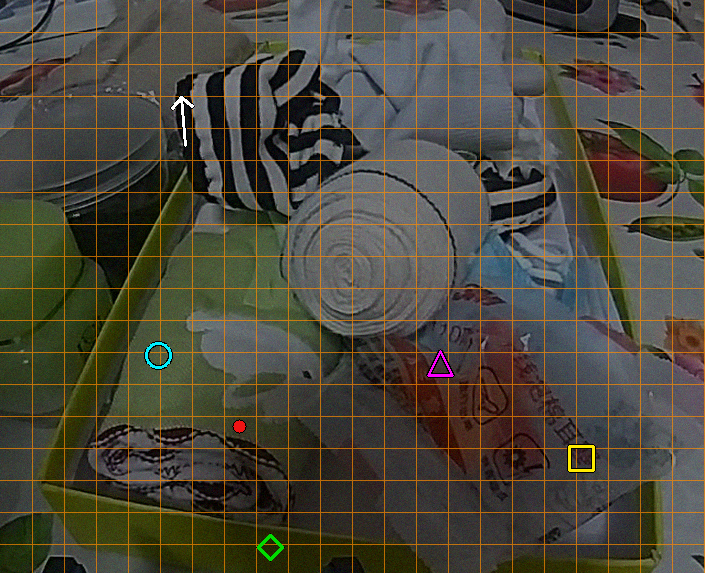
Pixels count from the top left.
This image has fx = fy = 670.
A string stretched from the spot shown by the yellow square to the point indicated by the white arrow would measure 14.3 cm.
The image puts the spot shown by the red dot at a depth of 15.5 cm.
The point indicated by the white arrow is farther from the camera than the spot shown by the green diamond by 4.2 cm.
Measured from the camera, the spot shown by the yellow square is 14.0 cm away.
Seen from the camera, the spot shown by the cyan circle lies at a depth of 17.5 cm.
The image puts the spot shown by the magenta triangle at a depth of 15.1 cm.
